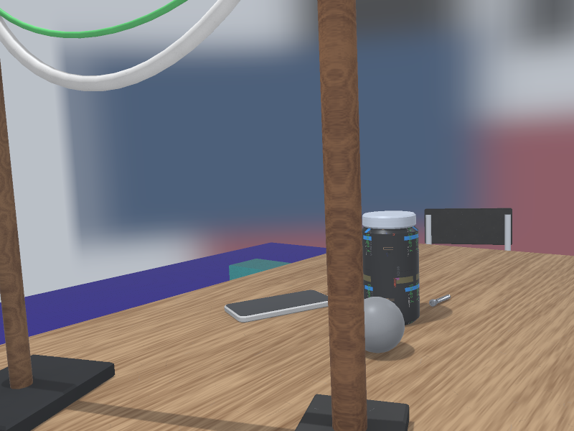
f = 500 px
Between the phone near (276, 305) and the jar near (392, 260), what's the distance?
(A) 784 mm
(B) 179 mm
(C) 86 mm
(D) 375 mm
B
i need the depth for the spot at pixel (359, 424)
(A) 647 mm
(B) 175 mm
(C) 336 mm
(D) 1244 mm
C
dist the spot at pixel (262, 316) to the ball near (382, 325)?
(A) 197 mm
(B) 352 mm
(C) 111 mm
A
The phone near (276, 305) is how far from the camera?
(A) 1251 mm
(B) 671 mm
B
